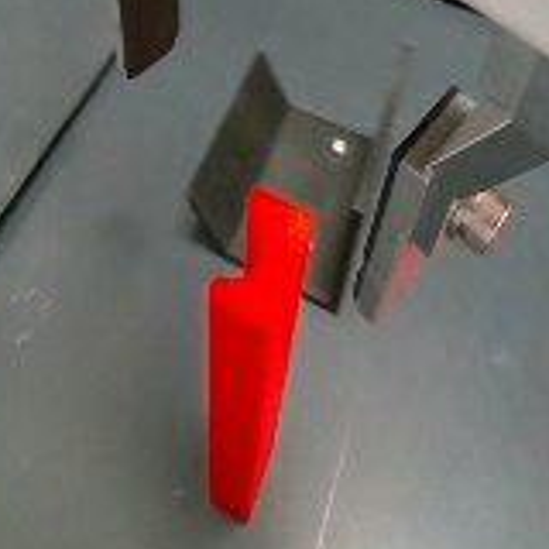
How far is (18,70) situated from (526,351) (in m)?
0.368

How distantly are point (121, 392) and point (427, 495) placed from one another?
6.95 inches

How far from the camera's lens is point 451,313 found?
357 millimetres

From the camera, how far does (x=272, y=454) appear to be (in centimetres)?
30.4

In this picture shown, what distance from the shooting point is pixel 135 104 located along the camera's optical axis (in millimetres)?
417

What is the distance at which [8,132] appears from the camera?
0.355 meters

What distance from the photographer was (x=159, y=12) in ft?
0.453

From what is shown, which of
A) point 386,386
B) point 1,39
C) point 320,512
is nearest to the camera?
point 320,512

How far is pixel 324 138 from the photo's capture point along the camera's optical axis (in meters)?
0.407

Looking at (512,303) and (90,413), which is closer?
(90,413)

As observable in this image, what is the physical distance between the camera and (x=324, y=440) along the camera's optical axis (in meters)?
0.311

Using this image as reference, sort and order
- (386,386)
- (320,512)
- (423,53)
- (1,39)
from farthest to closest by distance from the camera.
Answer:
(423,53)
(1,39)
(386,386)
(320,512)

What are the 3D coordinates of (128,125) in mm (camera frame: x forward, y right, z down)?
(407, -113, -87)

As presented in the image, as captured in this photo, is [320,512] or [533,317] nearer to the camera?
[320,512]

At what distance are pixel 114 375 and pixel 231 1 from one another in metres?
0.294

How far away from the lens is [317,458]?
1.004 ft

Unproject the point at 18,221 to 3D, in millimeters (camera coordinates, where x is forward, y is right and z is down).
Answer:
(357, -178, -28)

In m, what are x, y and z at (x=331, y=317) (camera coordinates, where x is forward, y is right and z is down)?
(0.347, 0.035, 0.020)

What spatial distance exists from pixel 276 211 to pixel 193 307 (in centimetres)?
16.8

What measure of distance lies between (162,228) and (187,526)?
15.3 cm

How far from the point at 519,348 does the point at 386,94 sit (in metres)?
0.183

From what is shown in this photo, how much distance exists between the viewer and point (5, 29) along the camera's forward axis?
36.0 centimetres
